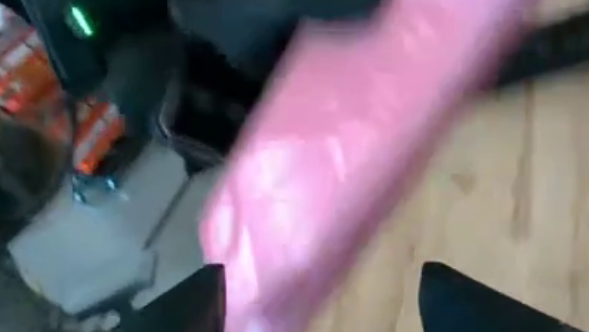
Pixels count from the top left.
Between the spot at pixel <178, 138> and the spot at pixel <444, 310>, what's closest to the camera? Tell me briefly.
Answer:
The spot at pixel <444, 310> is nearer.
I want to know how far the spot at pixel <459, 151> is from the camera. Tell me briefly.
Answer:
The depth is 17.7 in.
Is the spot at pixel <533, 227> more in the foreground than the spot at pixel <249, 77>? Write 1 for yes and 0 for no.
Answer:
0
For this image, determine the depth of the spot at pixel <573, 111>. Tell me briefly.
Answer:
I'd say 15.9 in.
